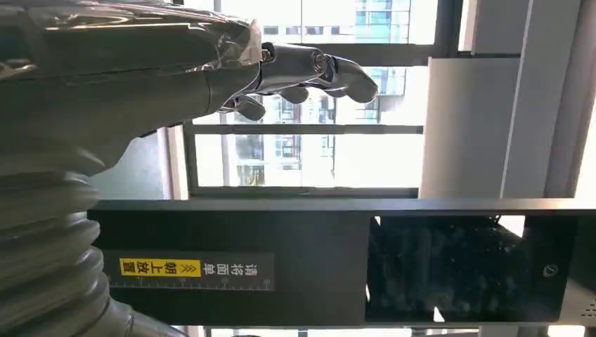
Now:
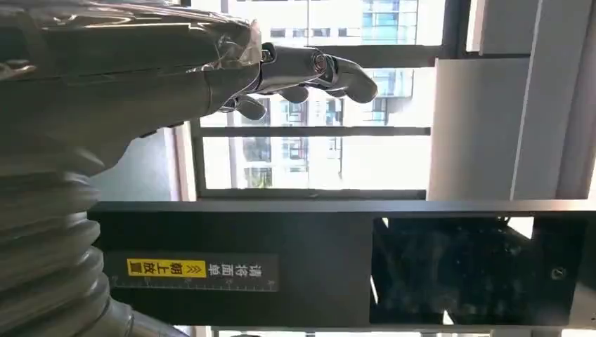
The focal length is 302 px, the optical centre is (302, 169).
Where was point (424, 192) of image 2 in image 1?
[415, 190]
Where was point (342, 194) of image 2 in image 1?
[335, 192]
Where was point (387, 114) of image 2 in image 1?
[379, 112]
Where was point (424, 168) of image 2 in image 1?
[416, 166]
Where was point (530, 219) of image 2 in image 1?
[522, 217]
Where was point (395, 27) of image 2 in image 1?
[388, 25]
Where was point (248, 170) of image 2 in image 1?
[241, 168]
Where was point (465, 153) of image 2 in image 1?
[457, 151]
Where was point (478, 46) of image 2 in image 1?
[470, 46]
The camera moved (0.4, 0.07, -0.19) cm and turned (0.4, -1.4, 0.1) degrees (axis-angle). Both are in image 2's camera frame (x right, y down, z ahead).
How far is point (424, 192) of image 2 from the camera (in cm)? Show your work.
In image 1: (415, 190)
Lens distortion: small
With the camera's turn undone = (415, 190) rotated by (-0.4, 1.4, -0.1) degrees = (424, 192)
Disparity in x = 424 − 424 = 0 px, too small to triangulate
Estimated depth ≈ 240.8 cm
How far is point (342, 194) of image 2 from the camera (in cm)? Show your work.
In image 1: (335, 192)
Lens distortion: small
With the camera's turn undone = (335, 192) rotated by (-0.4, 1.4, -0.1) degrees = (343, 194)
Disparity in x = 343 − 342 = 1 px, too small to triangulate
Estimated depth ≈ 247.5 cm
